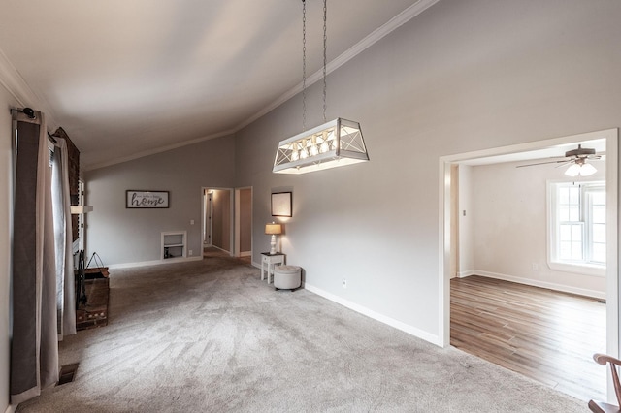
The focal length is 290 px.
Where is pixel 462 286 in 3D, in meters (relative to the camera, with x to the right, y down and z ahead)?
(2.91, 1.54, 5.64)

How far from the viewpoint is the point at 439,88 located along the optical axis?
3.17 metres

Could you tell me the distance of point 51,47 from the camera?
1.90 m

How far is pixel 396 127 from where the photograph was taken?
3.65 metres

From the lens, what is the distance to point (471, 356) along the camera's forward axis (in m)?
2.94

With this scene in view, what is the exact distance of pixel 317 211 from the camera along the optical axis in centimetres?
505

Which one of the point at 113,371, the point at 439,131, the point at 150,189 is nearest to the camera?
the point at 113,371

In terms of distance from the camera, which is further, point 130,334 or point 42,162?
point 130,334

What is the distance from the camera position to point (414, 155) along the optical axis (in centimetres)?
342

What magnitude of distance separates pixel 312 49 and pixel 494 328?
426 centimetres

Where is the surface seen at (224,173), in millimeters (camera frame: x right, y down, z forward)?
(-2478, -966, 8477)

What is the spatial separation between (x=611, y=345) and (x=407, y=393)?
1462 mm

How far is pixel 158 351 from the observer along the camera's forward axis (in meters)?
3.00

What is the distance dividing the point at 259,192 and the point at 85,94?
170 inches

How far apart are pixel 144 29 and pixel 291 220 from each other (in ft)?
13.3

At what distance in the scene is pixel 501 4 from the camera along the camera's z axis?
266cm

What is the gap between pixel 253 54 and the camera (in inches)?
133

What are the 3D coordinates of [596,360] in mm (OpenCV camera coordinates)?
(1585, 853, 1629)

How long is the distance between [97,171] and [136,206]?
1.14 metres

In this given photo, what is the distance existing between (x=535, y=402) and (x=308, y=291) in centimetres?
346

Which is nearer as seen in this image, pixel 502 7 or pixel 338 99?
pixel 502 7

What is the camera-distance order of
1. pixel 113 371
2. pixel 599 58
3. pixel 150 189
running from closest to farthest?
1. pixel 599 58
2. pixel 113 371
3. pixel 150 189

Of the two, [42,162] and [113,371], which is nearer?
[42,162]
